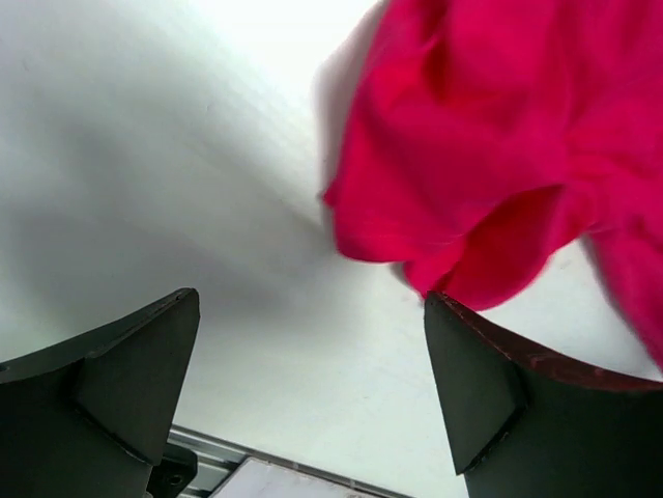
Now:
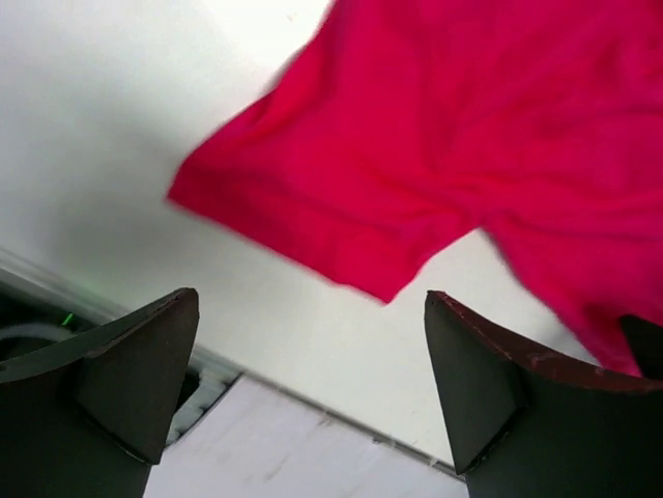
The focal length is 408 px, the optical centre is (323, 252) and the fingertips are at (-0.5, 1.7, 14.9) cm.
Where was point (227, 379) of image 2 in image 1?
[232, 463]
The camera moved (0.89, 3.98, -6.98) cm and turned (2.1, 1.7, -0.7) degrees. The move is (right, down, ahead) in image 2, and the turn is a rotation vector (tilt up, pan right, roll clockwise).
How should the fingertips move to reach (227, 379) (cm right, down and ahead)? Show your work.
In image 1: (232, 463)
Lens distortion: small
Without the rotation = (232, 463) rotated by (-2.1, -1.7, 0.7) degrees = (214, 483)
Parallax in y = 483 − 379 = 104 px
Pixels from centre = 483 − 252 = 231 px
Depth = (focal length × move down − pixels from centre × move ahead) / parallax = (408 × 3.98 − 231 × (-6.98)) / 104 = (1623.84 − (-1612.38)) / 104 = 3236.22 / 104 = 31.1 cm
Right of the camera = (x − centre x) × depth / focal length = (227 − 323) × 31.1 / 408 = -7.3 cm
Down from the camera = (y − centre y) × depth / focal length = (379 − 252) × 31.1 / 408 = 9.7 cm
Offset = (right, down, depth) − fingertips = (-7.3, 9.7, 31.1) − (-0.5, 1.7, 14.9) = (-6.8, 8.0, 16.2) cm
Would closing now pinch that exact spot? no
